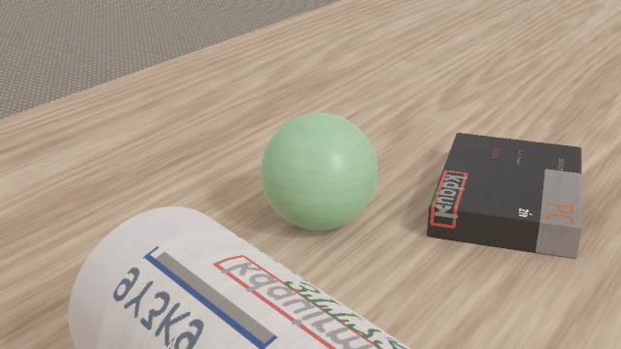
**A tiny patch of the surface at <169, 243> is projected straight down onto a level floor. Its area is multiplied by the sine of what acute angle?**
Approximately 78 degrees

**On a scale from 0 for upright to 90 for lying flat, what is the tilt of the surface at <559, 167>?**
Approximately 90 degrees

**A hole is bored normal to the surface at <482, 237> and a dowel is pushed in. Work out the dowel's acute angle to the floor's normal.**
Approximately 90 degrees

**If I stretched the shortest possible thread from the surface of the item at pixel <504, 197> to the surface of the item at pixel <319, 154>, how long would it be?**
Approximately 1.9 cm

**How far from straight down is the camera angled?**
Approximately 66 degrees

